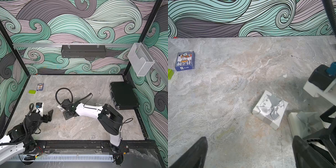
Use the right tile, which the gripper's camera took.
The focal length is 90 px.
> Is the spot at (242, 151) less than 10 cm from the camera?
no
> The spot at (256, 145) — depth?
~22.7 cm
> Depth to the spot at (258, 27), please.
~56.0 cm
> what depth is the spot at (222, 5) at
~45.7 cm
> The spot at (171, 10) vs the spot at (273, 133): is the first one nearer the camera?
no
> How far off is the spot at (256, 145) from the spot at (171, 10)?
~63.7 cm
